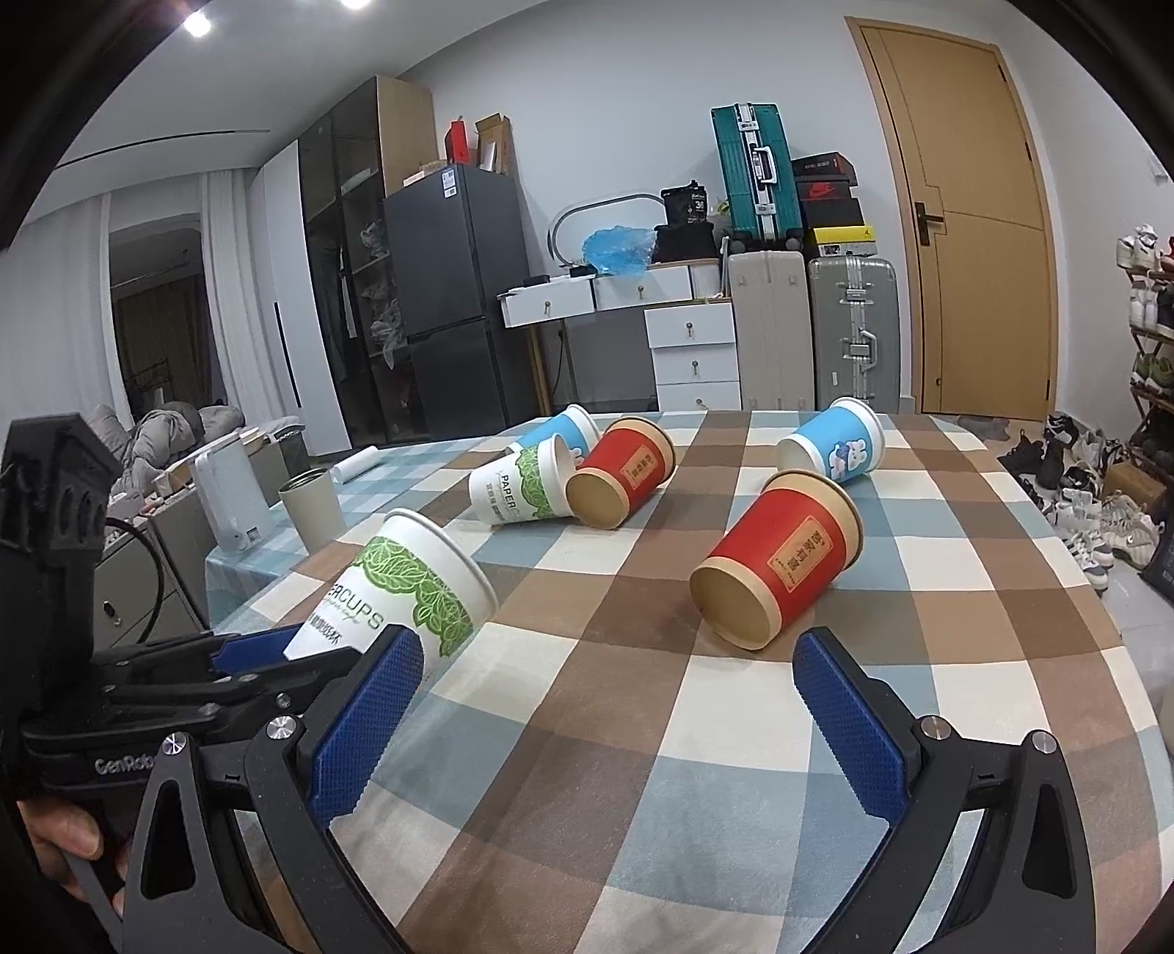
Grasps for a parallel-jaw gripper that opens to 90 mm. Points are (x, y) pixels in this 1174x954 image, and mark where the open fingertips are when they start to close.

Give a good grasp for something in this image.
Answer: [[717, 532], [856, 574]]

